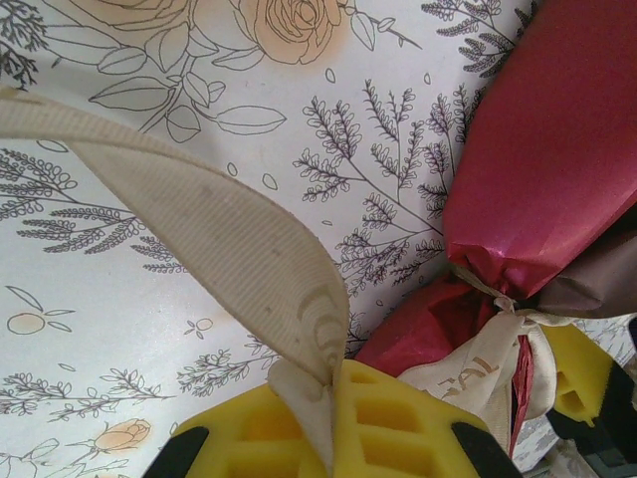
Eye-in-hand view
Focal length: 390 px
1. Who's closer to the camera, the crimson paper seen at (547, 169) or the ribbon seen at (228, 249)? Tell me briefly.
Closer: the ribbon
2. Which is the more distant of the point at (579, 242) and the point at (294, 324)? Answer in a sentence.
The point at (579, 242), it's more distant.
3. Depth estimate for the point at (125, 107), please. Answer in a sentence.
Its depth is about 3.7 inches.
4. Tell me: the point at (608, 168) or the point at (82, 63), which is nearer the camera? Answer in a sentence.
The point at (82, 63) is closest.
5. Give me the direct distance from the ribbon seen at (228, 249) to the crimson paper seen at (547, 169). Tell me briefly.
approx 4.3 inches
6. Is the point at (457, 365) further away from the camera than the point at (360, 291)? Answer yes or no.
No
7. how far is it the point at (294, 324) to the point at (360, 291)
Tell me briefly.
Roughly 3.6 inches in a straight line.
8. What distance is there between the point at (82, 63) and the point at (608, 168)? Tell me briefly.
5.8 inches
